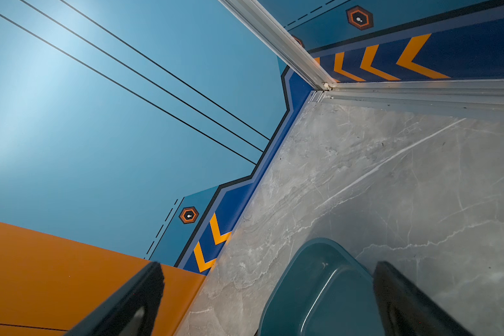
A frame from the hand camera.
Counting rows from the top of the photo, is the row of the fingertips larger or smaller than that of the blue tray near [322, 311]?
Smaller
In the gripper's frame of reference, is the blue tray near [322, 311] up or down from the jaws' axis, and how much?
Down 21.4 cm
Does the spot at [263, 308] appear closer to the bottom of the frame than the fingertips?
Yes
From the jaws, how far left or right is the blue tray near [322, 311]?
Right 7.4 cm
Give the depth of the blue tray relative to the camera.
Around 28.0 cm
